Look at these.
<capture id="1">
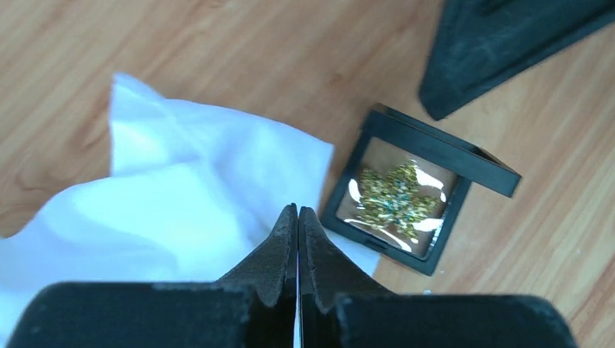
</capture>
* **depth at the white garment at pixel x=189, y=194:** 19 cm
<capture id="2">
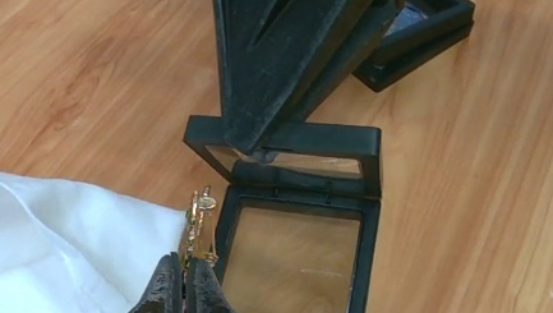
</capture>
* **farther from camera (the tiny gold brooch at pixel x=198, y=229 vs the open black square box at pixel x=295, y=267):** the open black square box
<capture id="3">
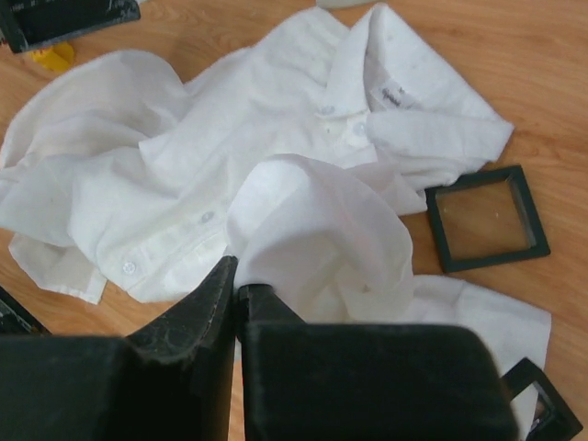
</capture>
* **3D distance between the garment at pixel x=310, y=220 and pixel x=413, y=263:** 22 cm
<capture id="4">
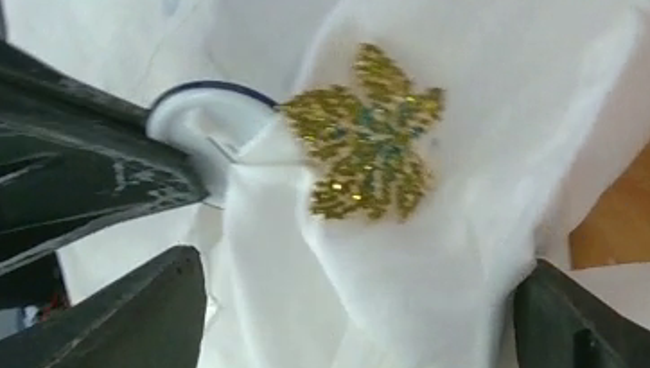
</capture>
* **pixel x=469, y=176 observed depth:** 17 cm
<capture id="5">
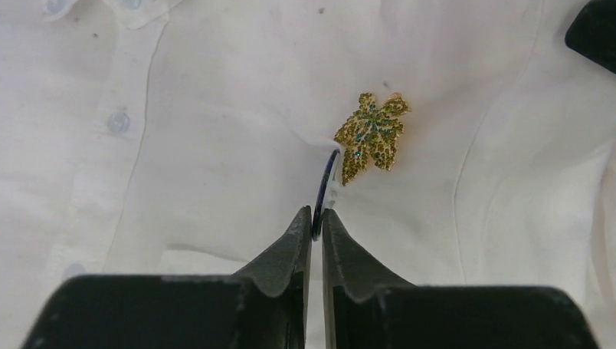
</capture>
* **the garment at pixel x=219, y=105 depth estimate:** 18 cm
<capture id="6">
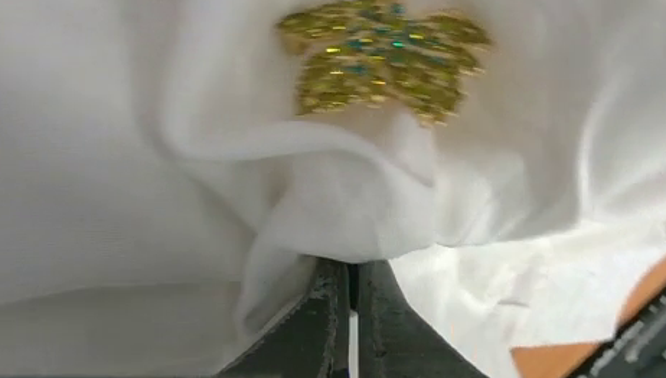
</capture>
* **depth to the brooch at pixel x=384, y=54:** 15 cm
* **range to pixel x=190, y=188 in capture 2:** 29 cm
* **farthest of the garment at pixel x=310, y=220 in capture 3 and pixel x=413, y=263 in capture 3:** pixel x=413, y=263 in capture 3
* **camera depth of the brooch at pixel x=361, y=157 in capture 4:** 17 cm
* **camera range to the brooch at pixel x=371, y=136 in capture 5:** 17 cm
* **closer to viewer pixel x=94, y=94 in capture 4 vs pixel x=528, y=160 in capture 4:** pixel x=528, y=160 in capture 4
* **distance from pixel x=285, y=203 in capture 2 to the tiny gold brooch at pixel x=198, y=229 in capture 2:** 11 cm
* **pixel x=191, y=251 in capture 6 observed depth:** 16 cm
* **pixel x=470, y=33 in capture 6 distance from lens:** 16 cm
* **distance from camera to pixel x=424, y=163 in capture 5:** 17 cm
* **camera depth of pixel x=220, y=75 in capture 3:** 38 cm
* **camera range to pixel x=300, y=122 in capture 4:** 18 cm
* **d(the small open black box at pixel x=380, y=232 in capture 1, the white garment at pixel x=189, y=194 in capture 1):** 11 cm
